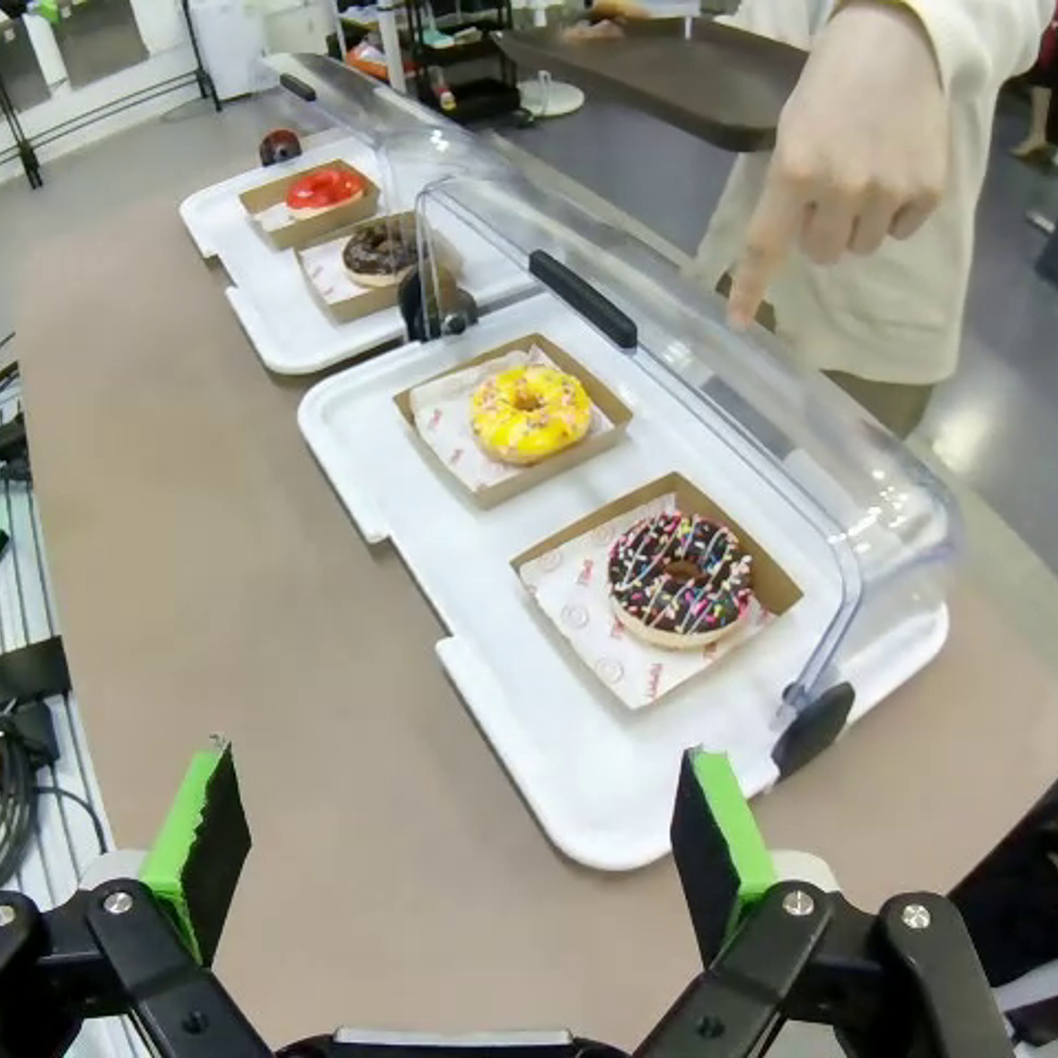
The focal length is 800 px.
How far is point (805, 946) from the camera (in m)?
0.08
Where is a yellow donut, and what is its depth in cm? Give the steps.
Pixel: (532, 413)
Edge pixels: (472, 415), (589, 415)
Size in pixels = 589 − 472 = 117 px
Real size ≈ 8.9 cm
Distance = focal length × real size ÷ size in pixels = 800 × 8.9 ÷ 117 = 60.9 cm
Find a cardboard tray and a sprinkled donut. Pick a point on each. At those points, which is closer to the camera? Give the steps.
Cardboard tray: pixel (492, 494), depth ≈ 57.8 cm
Sprinkled donut: pixel (677, 567), depth ≈ 50.3 cm
Comparison: 50.3 < 57.8
Answer: sprinkled donut
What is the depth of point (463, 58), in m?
2.75
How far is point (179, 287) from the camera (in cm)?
85.1
